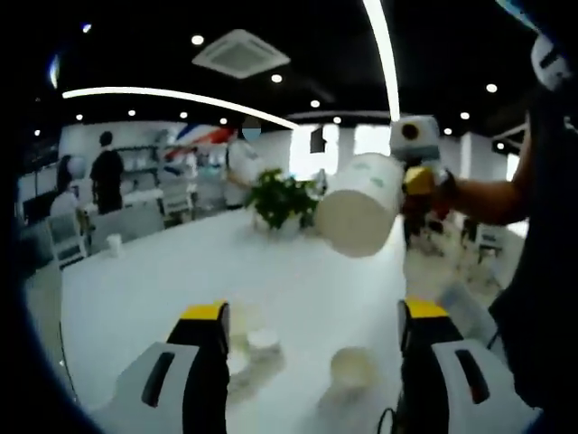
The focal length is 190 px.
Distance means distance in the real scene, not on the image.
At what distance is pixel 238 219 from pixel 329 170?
4.54m

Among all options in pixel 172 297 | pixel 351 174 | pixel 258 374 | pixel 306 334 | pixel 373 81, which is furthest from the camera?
pixel 373 81

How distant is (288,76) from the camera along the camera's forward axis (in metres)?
2.73

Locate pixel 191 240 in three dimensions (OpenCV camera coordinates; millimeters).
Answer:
(-542, 87, 781)

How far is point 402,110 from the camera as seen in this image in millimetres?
3576

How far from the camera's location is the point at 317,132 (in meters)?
2.15

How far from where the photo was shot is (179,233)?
854mm

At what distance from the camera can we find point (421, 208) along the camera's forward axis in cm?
25.3

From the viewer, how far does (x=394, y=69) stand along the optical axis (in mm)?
1618

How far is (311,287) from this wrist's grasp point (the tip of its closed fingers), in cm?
43.2

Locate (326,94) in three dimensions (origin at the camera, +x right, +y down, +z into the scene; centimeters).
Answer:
(40.5, -278.9, 353.6)

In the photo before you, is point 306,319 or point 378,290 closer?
point 306,319

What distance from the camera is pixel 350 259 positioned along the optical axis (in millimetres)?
713

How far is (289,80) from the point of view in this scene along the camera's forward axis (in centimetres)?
293.4

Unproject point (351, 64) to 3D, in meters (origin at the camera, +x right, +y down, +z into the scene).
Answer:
(0.674, -2.424, 2.175)

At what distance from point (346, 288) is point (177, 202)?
2737mm

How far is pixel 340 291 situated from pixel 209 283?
38.5 centimetres

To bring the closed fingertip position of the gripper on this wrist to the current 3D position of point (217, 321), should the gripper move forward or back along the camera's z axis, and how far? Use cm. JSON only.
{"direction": "back", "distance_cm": 4.2}

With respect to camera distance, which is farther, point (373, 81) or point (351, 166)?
point (373, 81)

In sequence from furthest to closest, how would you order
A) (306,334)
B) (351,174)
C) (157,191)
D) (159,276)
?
(157,191), (159,276), (306,334), (351,174)

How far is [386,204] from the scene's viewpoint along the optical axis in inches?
4.39

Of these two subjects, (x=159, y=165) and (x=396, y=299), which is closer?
(x=396, y=299)

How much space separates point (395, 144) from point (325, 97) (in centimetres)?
442.5

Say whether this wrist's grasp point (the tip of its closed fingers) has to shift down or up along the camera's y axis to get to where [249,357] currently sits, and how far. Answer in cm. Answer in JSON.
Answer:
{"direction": "down", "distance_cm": 14.8}

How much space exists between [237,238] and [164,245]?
367mm

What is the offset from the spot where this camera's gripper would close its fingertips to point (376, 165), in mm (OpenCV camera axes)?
(55, -94, 13)

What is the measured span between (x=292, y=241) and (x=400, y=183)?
75.0cm
